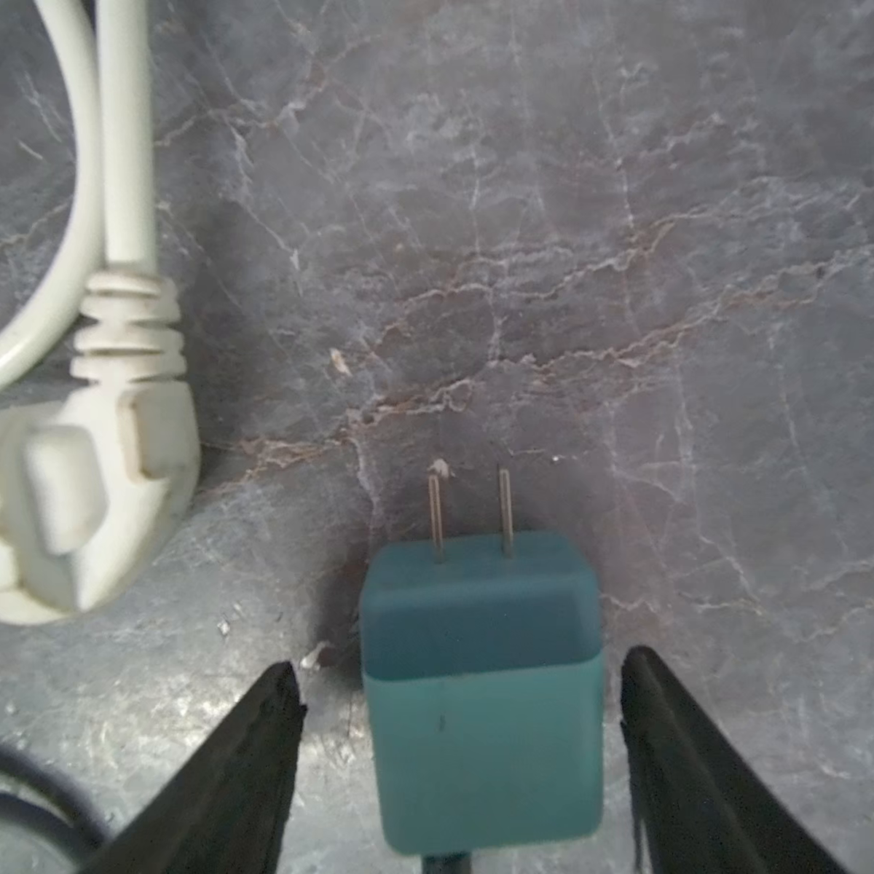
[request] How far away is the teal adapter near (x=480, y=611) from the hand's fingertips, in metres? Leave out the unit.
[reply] 0.025
